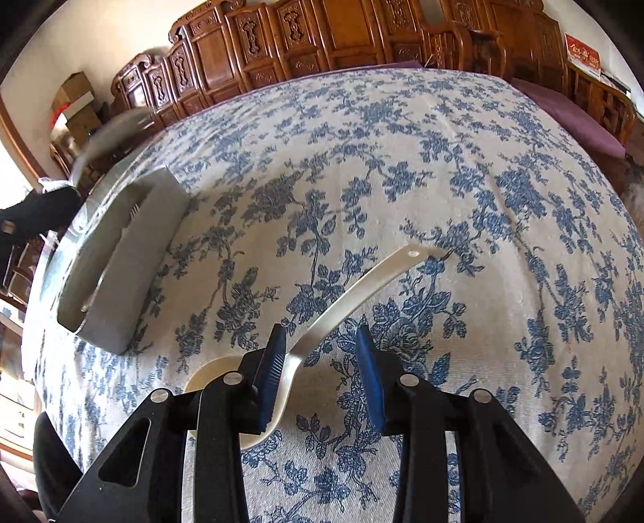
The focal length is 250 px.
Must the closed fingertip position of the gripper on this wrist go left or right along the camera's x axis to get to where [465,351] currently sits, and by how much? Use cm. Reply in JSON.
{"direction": "right", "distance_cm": 7.7}

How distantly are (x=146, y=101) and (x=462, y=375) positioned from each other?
1.97m

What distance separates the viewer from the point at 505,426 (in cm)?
4.6

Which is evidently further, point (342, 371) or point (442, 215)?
point (442, 215)

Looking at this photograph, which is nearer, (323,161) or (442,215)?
(442,215)

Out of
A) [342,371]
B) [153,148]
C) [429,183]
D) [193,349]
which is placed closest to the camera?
[342,371]

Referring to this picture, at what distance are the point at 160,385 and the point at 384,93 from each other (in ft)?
1.54

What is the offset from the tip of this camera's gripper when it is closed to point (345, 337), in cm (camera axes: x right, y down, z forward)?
(1.3, 0.1, 0.7)

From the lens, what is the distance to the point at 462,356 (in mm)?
112

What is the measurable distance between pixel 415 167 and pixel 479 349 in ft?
0.53

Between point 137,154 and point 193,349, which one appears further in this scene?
point 137,154

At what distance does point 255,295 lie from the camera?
16.6 cm

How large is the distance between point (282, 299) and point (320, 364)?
5.0 centimetres

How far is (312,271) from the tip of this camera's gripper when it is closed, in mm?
51

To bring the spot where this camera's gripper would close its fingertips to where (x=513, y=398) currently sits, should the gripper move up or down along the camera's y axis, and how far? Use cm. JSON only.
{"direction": "down", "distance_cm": 3.2}

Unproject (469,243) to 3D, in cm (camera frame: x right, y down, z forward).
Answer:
(10.1, -1.9, 14.6)

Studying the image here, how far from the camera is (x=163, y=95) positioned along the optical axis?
1025 mm

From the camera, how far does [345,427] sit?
0.358ft

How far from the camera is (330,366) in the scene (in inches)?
5.08

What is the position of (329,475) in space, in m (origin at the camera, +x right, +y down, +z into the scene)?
(0.005, 0.105, 0.096)

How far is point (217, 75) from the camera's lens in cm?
93.9

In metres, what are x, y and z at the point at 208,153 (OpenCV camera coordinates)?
(-0.178, -0.187, 0.334)

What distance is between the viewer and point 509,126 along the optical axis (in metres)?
0.21

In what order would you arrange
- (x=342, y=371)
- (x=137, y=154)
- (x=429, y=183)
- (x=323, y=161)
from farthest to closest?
(x=137, y=154) → (x=323, y=161) → (x=429, y=183) → (x=342, y=371)

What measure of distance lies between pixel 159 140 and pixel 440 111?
2.355 feet

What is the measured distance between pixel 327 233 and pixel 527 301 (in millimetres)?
149

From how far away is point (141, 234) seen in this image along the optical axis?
190mm
